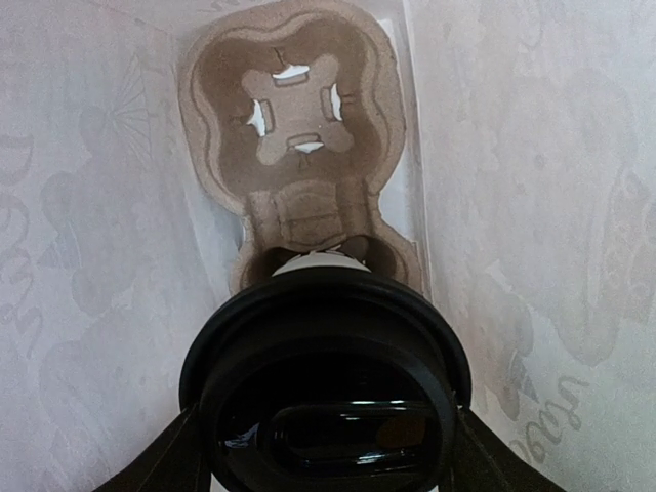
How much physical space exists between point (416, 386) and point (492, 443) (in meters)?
0.023

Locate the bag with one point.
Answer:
(104, 255)

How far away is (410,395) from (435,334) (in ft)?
0.063

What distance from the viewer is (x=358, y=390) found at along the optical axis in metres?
0.076

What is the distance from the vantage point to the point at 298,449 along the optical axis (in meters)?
0.078

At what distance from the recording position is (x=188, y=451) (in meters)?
0.071

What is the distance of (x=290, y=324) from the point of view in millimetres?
79

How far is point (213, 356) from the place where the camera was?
0.279 feet

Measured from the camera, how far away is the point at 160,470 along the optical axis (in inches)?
2.30

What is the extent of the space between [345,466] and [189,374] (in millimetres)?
47

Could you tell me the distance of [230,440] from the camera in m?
0.076

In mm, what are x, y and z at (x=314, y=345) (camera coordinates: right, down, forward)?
(-1, 22, 74)

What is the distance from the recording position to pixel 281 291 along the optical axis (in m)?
0.085

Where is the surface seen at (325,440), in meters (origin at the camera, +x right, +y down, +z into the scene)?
(0.001, 0.049, 0.078)

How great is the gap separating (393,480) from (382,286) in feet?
0.166
